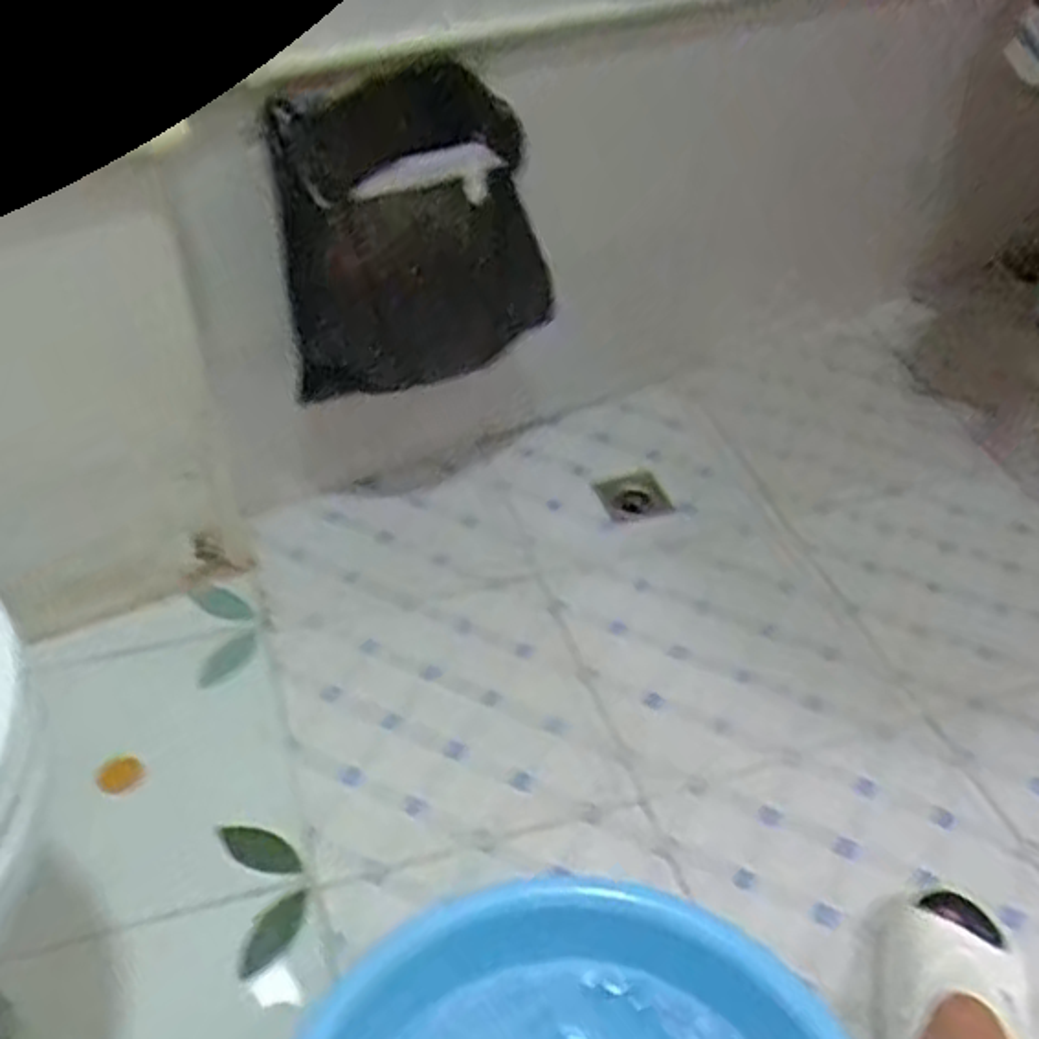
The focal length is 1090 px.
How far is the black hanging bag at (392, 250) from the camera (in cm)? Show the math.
Edges: (370, 77), (430, 385)
True span ≈ 30.1 cm
Apparent span = sqrt((430 - 370)^2 + (385 - 77)^2) = 314 px
Distance from the camera = focal length * true span / apparent span = 1090 * 30.1 / 314 = 104.5 cm
